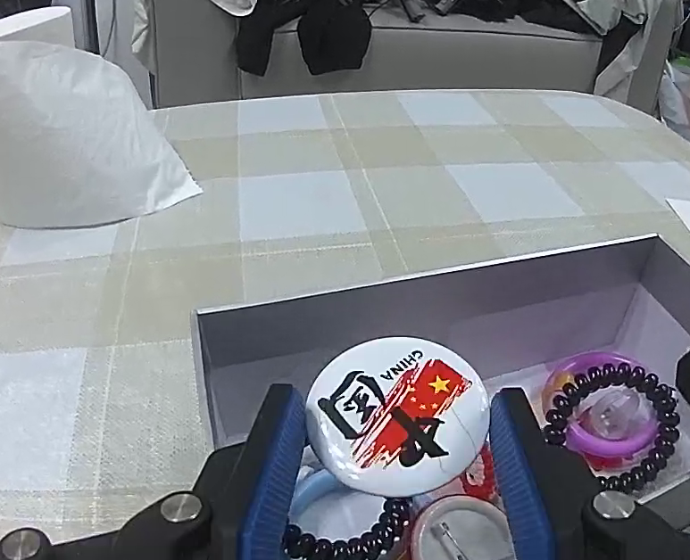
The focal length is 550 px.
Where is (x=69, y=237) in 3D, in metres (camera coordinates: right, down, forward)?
(-0.165, -0.024, 0.298)

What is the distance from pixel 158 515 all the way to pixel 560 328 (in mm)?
175

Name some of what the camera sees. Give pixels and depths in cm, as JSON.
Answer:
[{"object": "grey box", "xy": [652, 277], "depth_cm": 20.2}, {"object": "badge", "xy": [391, 415], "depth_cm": 12.1}]

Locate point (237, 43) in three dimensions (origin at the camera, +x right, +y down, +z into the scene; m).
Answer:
(-0.227, -0.482, 1.040)

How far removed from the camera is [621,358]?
0.21 metres

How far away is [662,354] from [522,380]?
0.203ft

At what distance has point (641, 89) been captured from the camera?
126.7 cm

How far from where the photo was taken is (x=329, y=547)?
147 millimetres

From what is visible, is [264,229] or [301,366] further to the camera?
[264,229]

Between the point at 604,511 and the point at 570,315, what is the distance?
14.4cm

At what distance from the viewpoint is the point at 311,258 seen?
28.7 cm

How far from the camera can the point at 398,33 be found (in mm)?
1087

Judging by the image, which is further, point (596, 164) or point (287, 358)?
point (596, 164)

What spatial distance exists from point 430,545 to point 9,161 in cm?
30.1

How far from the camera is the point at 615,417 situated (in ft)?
0.59

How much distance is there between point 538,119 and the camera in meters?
0.46

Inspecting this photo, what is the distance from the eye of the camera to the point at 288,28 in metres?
1.06

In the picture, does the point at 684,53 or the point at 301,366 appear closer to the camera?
the point at 301,366
